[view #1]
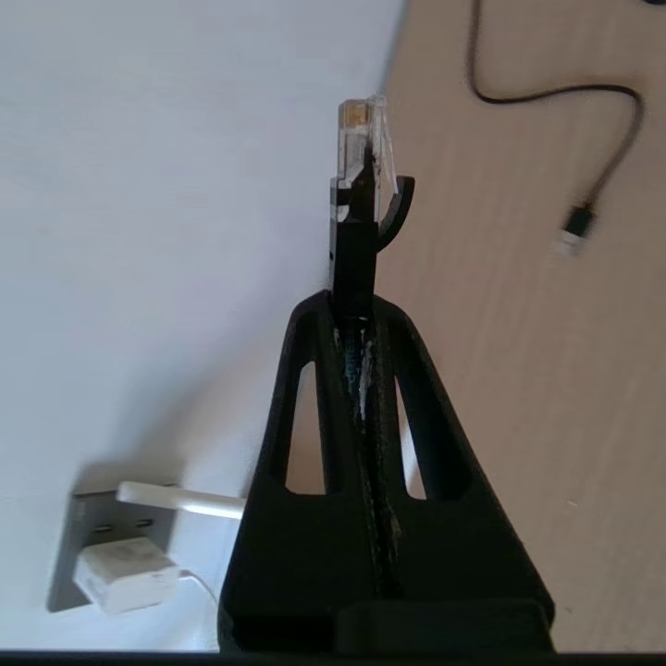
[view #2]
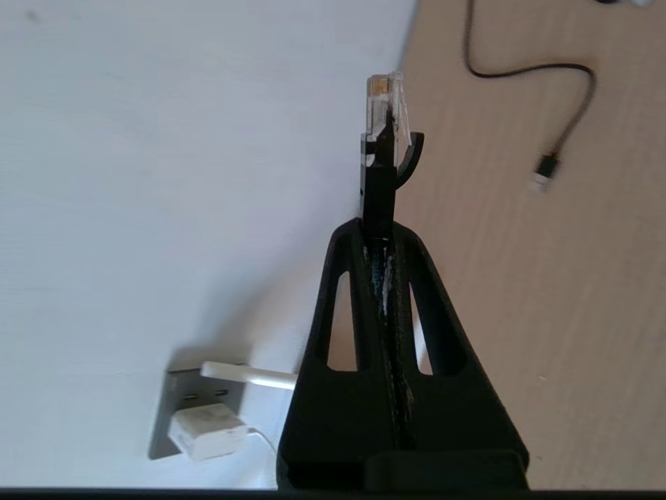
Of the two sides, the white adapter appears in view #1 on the left.
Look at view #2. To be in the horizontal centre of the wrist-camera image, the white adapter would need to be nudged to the right.
